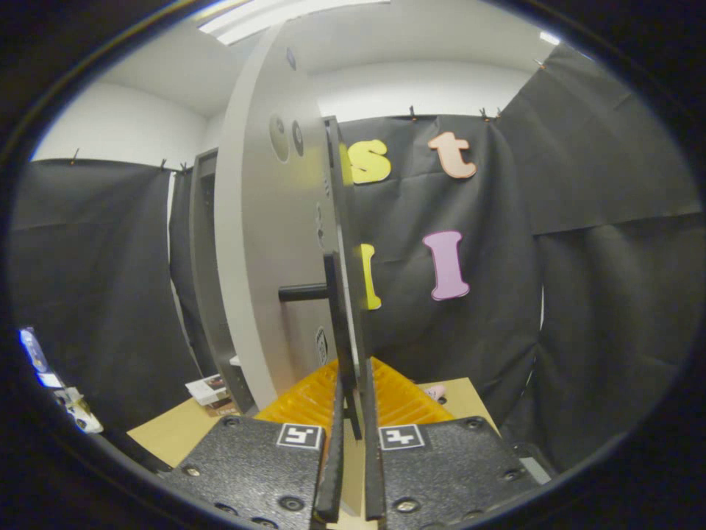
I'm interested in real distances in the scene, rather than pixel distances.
(1) What is the distance between the point at column 507, row 129 and the point at column 167, row 260, measured point to point?
Solution: 191.2 cm
(2) What is the distance between the point at column 179, row 256 and the point at column 535, row 322, measured point to point?
Solution: 182.1 cm
(3) What is the distance between the point at column 404, row 320 and the point at column 512, row 413, measured point to point?
Solution: 92.8 cm
(4) Compute the depth of the point at column 507, row 129 in camera coordinates.
Solution: 79.2 cm
(5) The point at column 179, row 256: less than 200 cm from camera? Answer yes or no.
Solution: yes
